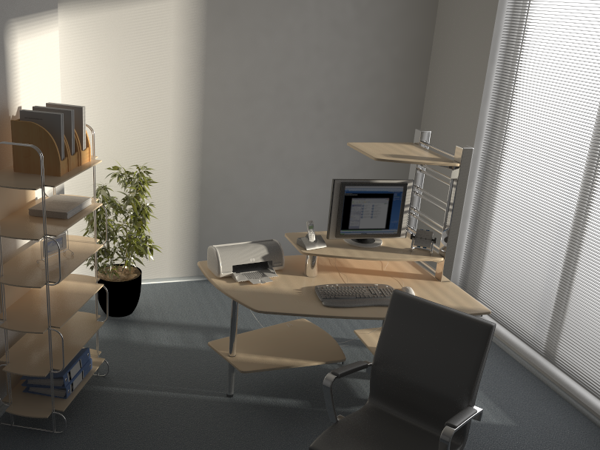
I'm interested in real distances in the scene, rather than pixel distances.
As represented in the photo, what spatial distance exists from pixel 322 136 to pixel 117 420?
2861mm

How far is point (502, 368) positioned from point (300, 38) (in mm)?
2877

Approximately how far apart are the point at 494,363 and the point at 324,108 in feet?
7.82

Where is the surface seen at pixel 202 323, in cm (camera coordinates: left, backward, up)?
(71, -479, -72)

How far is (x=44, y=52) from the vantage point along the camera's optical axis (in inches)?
144

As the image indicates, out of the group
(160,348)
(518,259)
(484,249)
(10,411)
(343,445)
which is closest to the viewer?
(343,445)

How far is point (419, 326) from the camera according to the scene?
298cm

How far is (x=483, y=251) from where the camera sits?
5145mm

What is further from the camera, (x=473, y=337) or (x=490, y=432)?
(x=490, y=432)

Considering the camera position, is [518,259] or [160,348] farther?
[518,259]

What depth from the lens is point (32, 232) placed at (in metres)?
3.16

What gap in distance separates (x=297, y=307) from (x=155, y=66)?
2326mm

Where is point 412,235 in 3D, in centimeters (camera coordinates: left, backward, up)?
(-68, -401, -7)

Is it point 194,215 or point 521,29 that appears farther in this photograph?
point 194,215

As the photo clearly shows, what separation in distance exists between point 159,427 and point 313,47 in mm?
3106

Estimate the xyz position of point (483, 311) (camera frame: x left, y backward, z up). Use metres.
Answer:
(-1.02, -3.67, -0.48)

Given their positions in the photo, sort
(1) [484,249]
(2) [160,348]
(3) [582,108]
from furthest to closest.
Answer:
(1) [484,249] → (2) [160,348] → (3) [582,108]

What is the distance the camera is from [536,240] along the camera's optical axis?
15.0 ft

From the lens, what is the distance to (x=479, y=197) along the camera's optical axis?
514cm

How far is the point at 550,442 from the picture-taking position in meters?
3.81

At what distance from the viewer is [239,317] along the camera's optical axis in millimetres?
4939

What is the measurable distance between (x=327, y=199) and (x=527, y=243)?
1.75 metres

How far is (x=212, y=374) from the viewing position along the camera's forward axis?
417cm
